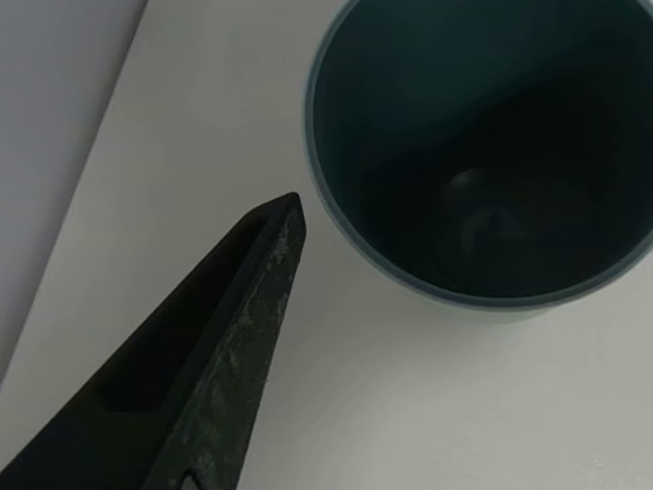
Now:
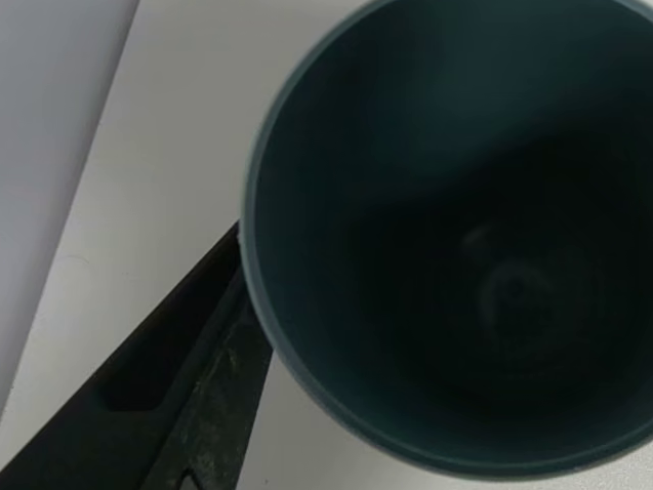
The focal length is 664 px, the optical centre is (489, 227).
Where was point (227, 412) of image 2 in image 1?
on the gripper
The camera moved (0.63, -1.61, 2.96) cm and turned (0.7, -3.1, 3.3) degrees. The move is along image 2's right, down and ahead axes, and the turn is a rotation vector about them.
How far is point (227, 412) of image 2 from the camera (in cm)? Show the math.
In image 1: it moves with the camera, so can't triangulate
Depth ≈ 8.7 cm
